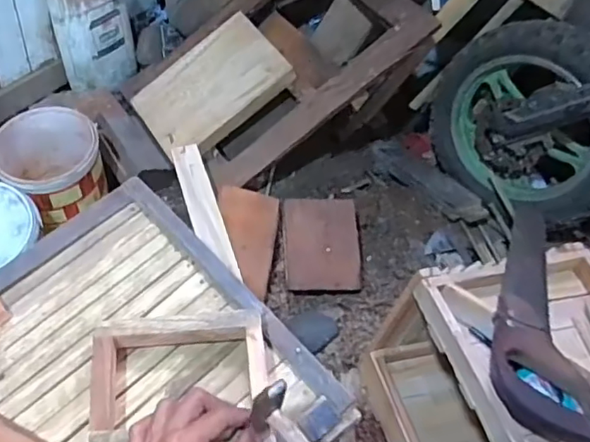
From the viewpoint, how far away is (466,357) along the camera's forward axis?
2.216 ft

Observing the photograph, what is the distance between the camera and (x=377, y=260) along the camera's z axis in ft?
3.550

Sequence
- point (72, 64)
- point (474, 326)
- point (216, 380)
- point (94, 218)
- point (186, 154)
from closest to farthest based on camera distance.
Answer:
1. point (216, 380)
2. point (94, 218)
3. point (474, 326)
4. point (186, 154)
5. point (72, 64)

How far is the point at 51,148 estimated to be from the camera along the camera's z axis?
3.393ft

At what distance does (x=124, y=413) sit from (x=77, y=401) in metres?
0.046

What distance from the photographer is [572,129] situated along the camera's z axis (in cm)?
106.8

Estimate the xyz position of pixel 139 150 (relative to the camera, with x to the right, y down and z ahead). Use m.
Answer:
(-0.297, -0.135, 1.028)

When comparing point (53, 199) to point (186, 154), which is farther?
point (186, 154)

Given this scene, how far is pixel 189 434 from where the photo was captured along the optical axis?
1.322 feet

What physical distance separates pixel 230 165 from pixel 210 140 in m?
0.064

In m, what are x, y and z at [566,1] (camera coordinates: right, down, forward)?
(0.485, -0.406, 1.113)

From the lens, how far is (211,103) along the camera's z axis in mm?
1090

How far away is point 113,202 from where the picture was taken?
2.016 feet

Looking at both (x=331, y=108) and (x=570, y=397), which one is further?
(x=331, y=108)

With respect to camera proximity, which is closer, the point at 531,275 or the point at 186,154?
the point at 531,275

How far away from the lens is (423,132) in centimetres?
139.5

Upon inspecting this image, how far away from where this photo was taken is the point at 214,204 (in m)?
0.982

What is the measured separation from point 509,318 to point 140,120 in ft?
2.565

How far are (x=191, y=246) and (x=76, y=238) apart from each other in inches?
5.15

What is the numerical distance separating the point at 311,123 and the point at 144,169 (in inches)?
13.08

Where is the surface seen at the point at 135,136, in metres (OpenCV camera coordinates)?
(-0.310, -0.165, 1.043)

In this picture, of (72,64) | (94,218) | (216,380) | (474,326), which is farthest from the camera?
(72,64)

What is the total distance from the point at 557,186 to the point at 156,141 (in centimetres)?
73.2
